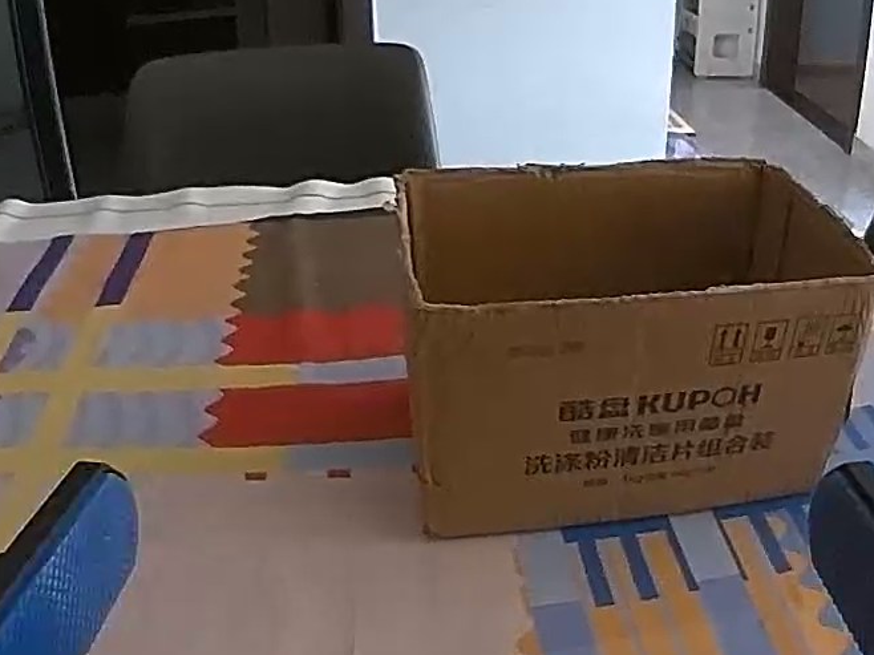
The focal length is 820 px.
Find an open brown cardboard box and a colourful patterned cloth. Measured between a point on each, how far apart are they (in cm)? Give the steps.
Open brown cardboard box: at (623, 358), depth ≈ 36.7 cm
Colourful patterned cloth: at (271, 610), depth ≈ 37.4 cm
Gap in the image plane ≈ 21.7 cm
Depth gap = 37.4 − 36.7 = 0.7 cm
Total distance = √(gap in the image plane² + depth gap²) = √(21.7² + 0.7²) = 21.7 cm
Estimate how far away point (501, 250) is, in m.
0.499
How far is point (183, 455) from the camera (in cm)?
47.6
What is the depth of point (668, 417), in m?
0.388
